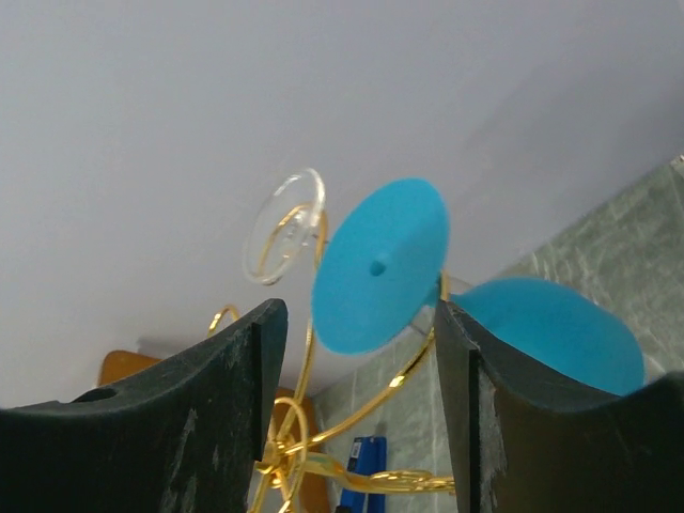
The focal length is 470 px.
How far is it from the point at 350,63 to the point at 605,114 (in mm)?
237

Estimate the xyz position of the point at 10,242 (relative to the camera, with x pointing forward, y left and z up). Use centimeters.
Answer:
(46.3, 31.5, 1.4)

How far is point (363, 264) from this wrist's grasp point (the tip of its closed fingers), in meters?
0.043

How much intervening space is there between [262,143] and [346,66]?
9.8 cm

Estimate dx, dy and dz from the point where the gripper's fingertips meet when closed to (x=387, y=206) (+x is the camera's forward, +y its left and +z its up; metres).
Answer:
(0.042, -0.013, 0.038)

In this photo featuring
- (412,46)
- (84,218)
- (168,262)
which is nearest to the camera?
(412,46)

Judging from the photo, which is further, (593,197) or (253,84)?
(593,197)

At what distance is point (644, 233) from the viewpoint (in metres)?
0.430

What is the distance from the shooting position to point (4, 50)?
33.6 cm

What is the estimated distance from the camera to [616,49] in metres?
0.353

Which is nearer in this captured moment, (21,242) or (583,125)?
(583,125)

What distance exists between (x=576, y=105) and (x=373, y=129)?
0.590ft

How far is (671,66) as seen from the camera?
14.47 inches

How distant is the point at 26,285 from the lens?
1.671 ft

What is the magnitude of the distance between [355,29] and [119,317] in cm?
42.4

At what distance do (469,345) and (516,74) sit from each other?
33.3 cm

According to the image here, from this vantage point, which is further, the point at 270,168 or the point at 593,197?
the point at 593,197

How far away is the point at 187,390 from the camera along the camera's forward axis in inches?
3.24

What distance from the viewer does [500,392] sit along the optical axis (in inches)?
2.89

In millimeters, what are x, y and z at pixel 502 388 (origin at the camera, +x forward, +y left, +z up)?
(76, -27, -22)

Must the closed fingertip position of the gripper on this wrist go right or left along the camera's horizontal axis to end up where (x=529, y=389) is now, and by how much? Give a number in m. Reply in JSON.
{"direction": "right", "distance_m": 0.025}

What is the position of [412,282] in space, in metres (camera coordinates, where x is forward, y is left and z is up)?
(0.163, -0.025, -0.009)

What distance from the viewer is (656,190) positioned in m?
0.436

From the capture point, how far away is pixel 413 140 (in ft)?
1.335

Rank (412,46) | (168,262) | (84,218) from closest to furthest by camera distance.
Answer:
1. (412,46)
2. (84,218)
3. (168,262)

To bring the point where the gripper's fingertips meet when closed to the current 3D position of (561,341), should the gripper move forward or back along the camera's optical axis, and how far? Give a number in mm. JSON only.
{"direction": "forward", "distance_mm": 54}

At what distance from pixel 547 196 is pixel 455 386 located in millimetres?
418
